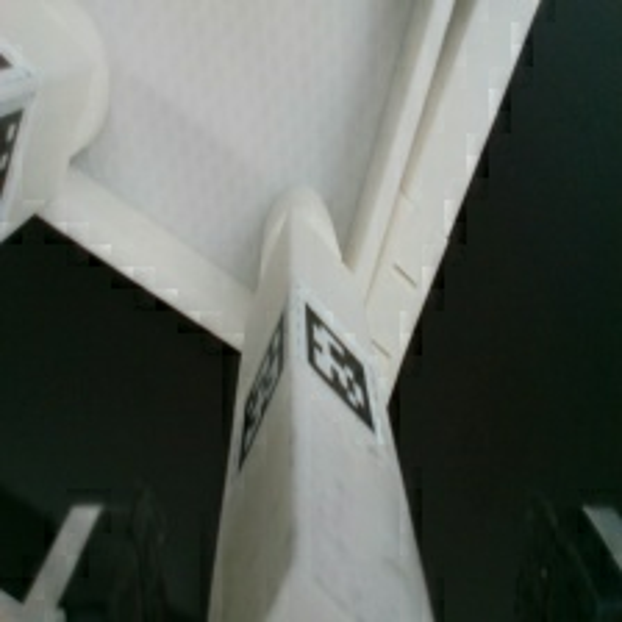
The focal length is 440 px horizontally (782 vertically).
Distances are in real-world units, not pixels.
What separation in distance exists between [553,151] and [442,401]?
0.08 metres

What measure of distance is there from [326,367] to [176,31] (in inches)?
4.62

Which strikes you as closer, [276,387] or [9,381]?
[276,387]

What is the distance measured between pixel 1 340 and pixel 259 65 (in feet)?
0.45

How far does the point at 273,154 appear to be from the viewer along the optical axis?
189mm

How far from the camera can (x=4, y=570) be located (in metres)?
0.22

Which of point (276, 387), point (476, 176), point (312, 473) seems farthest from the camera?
point (476, 176)

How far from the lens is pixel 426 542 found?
238mm

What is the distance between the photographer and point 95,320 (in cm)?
20.1

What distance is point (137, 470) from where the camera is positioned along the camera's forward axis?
21.8 cm

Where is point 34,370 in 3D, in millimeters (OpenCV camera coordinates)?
(-130, 17, 204)

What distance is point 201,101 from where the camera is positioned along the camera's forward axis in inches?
7.21

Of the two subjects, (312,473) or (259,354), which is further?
(259,354)

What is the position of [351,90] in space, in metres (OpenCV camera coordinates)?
(0.015, -0.051, 0.186)

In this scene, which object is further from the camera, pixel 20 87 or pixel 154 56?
pixel 154 56

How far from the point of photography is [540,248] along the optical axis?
20.8cm

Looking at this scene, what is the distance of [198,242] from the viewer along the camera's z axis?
19.5 cm

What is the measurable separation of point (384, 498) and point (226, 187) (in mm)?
124

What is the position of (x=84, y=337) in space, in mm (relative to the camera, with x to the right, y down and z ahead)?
(-106, 8, 202)

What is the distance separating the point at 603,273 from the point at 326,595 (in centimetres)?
20.6

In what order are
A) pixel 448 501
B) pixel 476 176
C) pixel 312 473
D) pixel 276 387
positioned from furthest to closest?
pixel 448 501 → pixel 476 176 → pixel 276 387 → pixel 312 473

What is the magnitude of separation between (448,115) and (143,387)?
5.99 inches

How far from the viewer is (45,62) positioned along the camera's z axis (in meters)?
0.13
